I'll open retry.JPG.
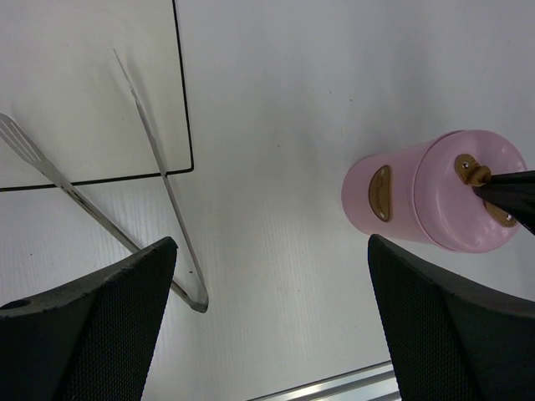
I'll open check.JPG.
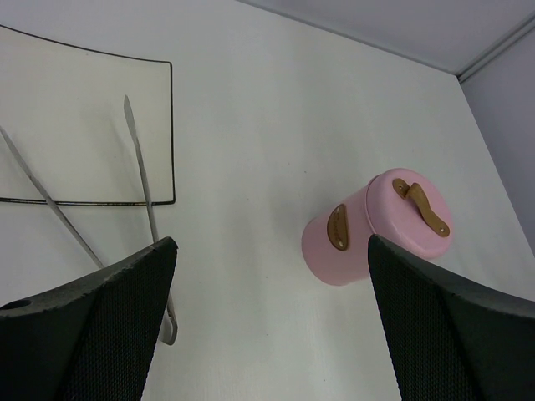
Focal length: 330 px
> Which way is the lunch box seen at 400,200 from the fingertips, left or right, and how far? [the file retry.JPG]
12.1 cm right
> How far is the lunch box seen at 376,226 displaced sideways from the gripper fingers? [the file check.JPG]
10.9 cm right
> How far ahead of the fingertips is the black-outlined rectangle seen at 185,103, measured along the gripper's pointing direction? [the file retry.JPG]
~23.6 cm
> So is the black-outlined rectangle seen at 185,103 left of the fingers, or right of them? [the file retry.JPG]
left
